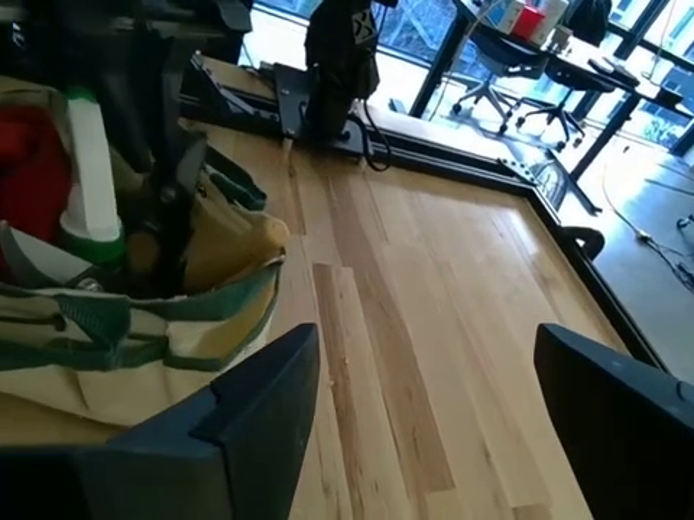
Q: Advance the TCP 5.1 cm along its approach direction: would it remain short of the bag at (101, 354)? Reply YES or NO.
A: YES.
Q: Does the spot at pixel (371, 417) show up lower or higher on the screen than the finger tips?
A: Lower.
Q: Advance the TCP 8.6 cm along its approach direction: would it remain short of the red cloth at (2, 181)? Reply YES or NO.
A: YES.
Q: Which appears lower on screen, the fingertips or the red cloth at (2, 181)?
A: The fingertips.
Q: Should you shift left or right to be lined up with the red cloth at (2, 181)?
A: left
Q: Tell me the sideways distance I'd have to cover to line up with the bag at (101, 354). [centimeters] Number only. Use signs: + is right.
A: -14.9
